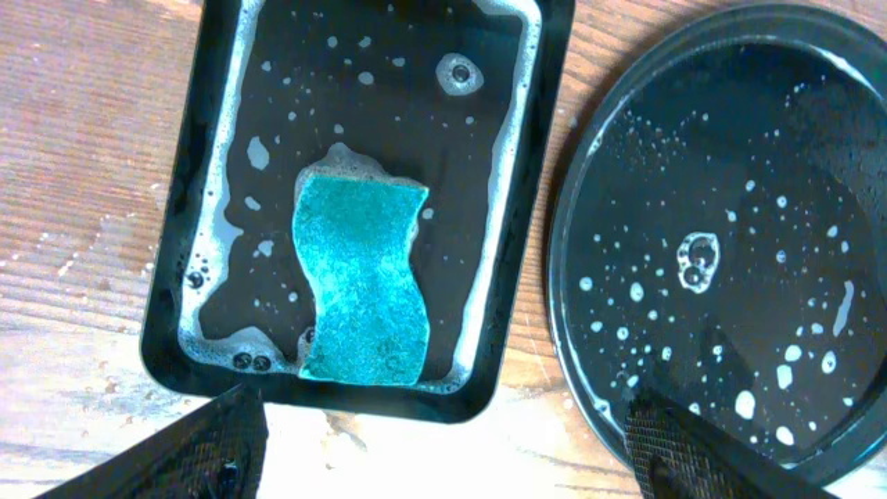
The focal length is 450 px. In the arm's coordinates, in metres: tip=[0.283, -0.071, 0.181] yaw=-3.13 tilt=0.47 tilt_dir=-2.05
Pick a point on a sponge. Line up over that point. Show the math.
Sponge: at (358, 205)
Where the gripper would land: (377, 298)
Gap right in the image ≈ -0.010 m
Gap up in the image ≈ 0.051 m
Image right, in the arm's axes = (cos(yaw), sin(yaw)) = (cos(-3.13), sin(-3.13)) = (-1.000, -0.012)
Image up, in the arm's axes = (-sin(yaw), cos(yaw)) = (0.012, -1.000)
Move = gap right × image right + gap up × image up = -0.010 × (-1.000, -0.012) + 0.051 × (0.012, -1.000) = (0.011, -0.051) m
Goal = tip + move = (0.283, -0.071) + (0.011, -0.051) = (0.294, -0.122) m
Length of the move = √(0.011² + (-0.051)²) = 0.052 m
Lined up already (within 0.02 m)? 0.052 ≥ 0.02, so no
